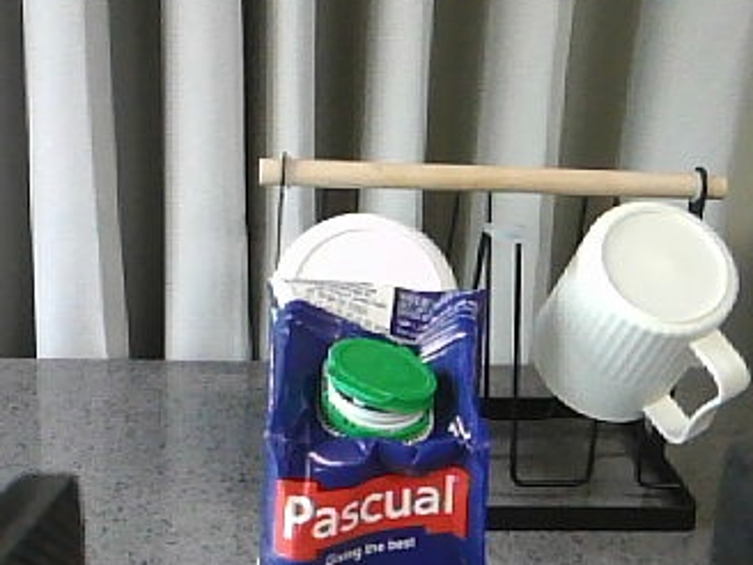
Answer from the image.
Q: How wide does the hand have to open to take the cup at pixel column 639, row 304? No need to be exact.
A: 10 cm.
